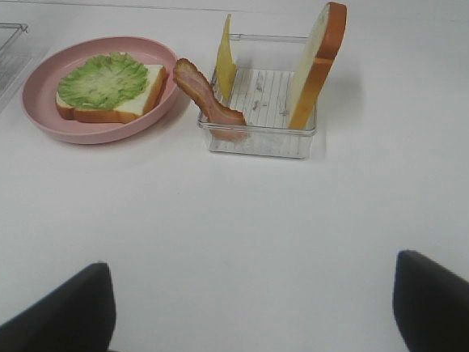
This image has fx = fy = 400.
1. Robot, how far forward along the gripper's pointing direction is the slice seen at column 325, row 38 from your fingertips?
0.324 meters
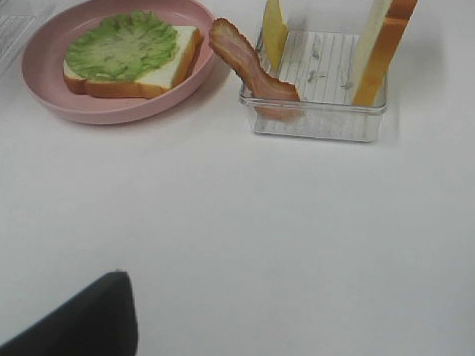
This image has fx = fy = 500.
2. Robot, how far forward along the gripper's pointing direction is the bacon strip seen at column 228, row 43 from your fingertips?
0.348 meters
